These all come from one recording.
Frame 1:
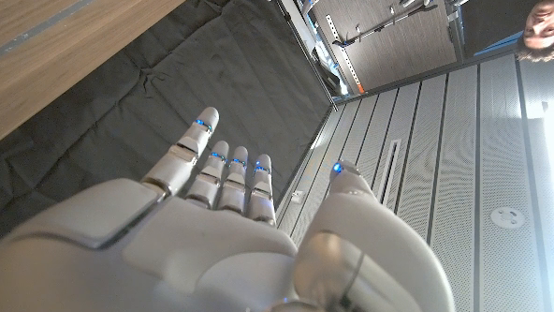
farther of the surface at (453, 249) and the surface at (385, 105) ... The surface at (385, 105).
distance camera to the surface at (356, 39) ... 2.15 m.
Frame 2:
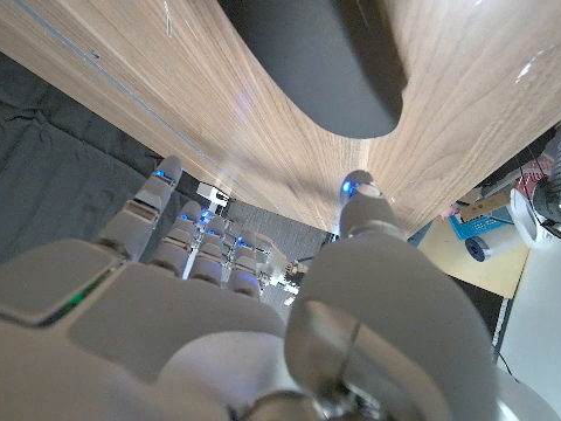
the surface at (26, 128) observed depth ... 0.53 m.
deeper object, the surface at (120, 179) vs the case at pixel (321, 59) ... The surface at (120, 179).
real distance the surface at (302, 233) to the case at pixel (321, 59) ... 1.46 m.
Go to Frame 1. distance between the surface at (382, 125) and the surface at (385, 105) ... 0.30 m.
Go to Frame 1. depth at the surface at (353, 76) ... 2.48 m.
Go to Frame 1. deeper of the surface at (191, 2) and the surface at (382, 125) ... The surface at (382, 125).
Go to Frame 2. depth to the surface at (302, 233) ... 1.59 m.
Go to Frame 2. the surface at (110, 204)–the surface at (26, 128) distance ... 0.31 m.
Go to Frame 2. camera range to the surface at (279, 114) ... 0.29 m.
